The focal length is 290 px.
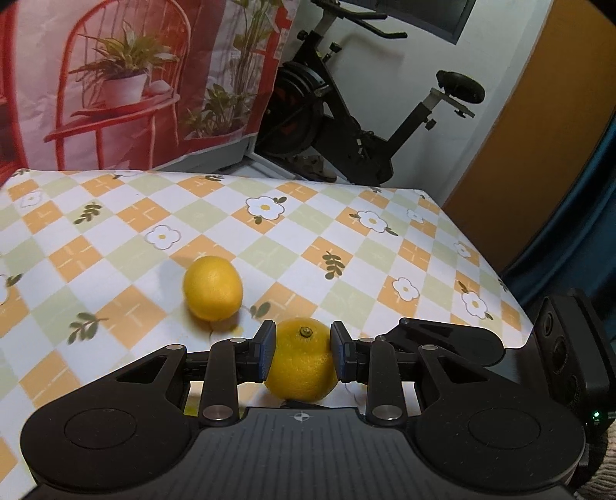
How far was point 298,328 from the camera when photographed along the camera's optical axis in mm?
156

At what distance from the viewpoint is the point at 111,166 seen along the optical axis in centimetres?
67.0

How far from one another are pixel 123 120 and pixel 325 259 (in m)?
0.70

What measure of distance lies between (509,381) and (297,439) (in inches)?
2.43

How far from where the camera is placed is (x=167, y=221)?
12.81 inches

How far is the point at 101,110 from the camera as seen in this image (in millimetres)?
530

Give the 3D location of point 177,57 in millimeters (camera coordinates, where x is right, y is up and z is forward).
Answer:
(-371, 592, 626)

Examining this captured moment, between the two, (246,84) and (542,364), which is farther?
(246,84)

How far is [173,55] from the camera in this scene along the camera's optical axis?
60.9cm

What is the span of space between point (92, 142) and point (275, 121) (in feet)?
2.90

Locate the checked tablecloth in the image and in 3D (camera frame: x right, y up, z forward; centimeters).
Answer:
(347, 239), at (5.8, 3.2, 40.5)

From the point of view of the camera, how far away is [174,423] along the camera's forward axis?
0.05 m

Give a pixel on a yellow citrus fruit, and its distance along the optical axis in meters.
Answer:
(302, 360), 0.144 meters

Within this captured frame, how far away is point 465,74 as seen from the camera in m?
0.96

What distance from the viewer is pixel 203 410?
0.06 m

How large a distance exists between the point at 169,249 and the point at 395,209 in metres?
0.40

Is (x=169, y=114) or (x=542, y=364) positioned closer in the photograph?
(x=542, y=364)

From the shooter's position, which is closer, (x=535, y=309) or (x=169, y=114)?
(x=535, y=309)

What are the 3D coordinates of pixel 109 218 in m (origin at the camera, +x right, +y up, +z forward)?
(-0.243, 0.054, 0.298)
